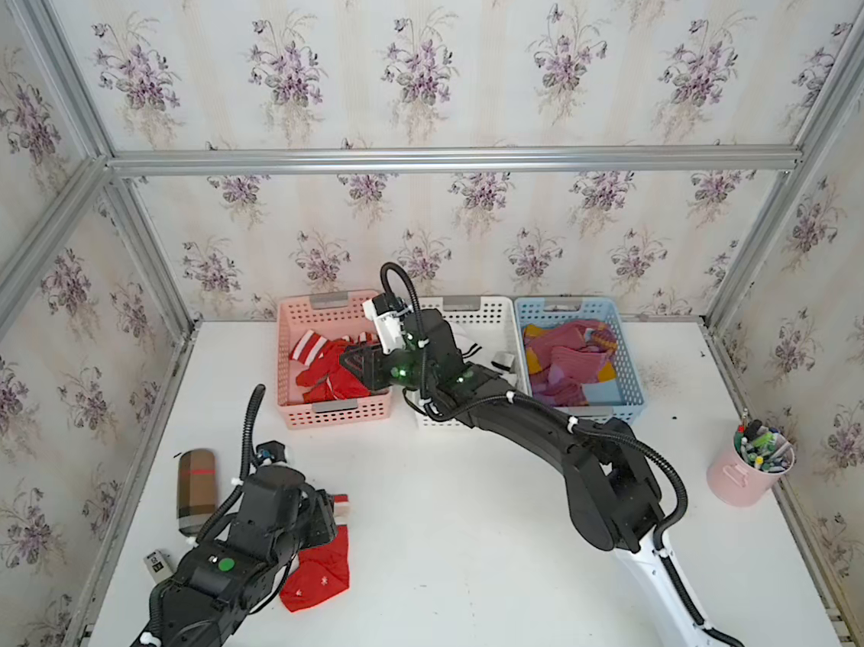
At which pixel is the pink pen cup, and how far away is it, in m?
(743, 474), 0.877 m
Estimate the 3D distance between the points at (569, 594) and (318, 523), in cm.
40.7
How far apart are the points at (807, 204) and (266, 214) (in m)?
0.976
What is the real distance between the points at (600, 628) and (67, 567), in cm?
81.9
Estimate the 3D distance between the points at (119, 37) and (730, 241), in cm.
112.4
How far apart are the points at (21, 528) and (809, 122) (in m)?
1.366
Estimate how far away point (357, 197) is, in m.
1.047
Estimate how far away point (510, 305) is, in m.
1.147
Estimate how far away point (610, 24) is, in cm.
84.1
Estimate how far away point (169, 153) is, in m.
0.947
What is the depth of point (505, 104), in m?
0.931
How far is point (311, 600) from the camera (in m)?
0.837
